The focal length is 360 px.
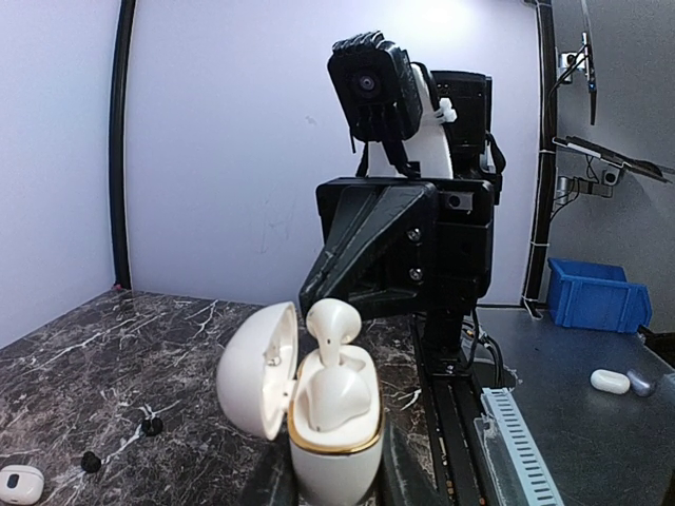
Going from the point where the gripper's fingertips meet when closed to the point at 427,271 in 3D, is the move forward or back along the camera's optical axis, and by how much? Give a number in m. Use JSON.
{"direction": "forward", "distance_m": 0.083}

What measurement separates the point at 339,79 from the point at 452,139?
10.4 cm

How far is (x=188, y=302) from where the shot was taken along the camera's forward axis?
745 mm

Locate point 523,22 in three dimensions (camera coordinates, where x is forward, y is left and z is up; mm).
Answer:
(610, -434, 517)

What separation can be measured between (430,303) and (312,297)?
7.6cm

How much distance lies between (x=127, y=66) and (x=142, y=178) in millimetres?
307

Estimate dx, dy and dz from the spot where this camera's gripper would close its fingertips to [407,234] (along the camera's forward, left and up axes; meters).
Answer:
(0.075, -0.035, 0.064)

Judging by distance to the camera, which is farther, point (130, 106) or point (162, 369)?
point (130, 106)

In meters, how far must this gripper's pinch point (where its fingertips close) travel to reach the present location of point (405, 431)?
0.336

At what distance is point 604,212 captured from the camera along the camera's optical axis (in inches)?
31.79

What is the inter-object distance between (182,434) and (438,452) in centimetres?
28.5

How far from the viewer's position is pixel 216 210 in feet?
2.642

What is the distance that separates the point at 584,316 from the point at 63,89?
3.979 feet

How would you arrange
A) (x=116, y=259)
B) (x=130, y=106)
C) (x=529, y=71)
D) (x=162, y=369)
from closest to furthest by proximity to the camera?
(x=162, y=369), (x=529, y=71), (x=130, y=106), (x=116, y=259)

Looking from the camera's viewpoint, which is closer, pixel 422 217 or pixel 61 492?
pixel 422 217

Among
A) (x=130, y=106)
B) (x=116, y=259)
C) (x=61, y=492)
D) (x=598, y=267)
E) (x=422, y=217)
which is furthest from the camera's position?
(x=116, y=259)

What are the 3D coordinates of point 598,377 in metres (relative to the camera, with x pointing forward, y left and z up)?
(0.414, -0.402, -0.184)

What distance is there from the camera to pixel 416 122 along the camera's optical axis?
16.2cm

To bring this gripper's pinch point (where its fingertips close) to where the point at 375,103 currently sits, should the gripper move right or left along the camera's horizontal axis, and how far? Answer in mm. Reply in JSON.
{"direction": "right", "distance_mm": 20}

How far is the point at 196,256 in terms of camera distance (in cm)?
83.9

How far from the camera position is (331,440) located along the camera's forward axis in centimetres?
6.9

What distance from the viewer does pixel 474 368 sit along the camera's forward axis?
1.679ft

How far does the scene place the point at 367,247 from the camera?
148 millimetres

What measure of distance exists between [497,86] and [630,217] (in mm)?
596

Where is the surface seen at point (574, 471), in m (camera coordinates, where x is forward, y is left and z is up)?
(0.277, -0.263, -0.233)

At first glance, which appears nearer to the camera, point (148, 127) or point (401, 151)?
point (401, 151)

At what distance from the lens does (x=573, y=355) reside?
20.47 inches
